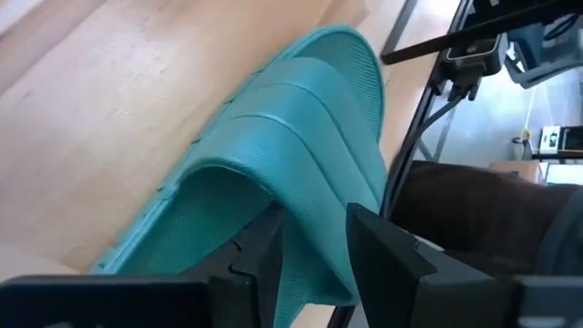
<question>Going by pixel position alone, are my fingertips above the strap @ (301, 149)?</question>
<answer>no</answer>
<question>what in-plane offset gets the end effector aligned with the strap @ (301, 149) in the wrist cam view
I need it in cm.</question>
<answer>left 0.7cm, then up 2.4cm</answer>
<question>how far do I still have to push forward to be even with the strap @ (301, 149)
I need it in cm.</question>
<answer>around 0.6cm</answer>
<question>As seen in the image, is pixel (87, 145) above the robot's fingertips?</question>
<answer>yes</answer>
